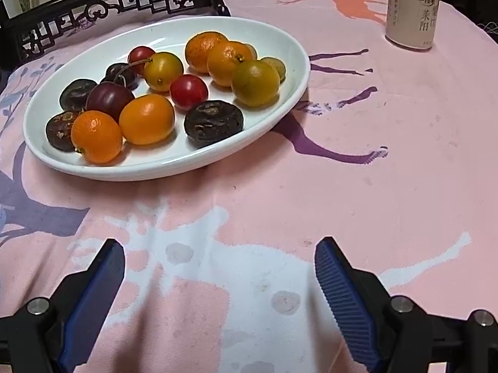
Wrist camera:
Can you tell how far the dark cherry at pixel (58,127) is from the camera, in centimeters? 21.9 cm
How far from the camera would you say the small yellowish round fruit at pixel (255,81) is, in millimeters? 224 mm
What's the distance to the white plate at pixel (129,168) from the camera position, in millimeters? 169 mm
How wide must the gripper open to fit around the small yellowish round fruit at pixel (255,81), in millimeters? 36 mm
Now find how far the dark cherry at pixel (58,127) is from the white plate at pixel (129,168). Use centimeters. 9.6 cm
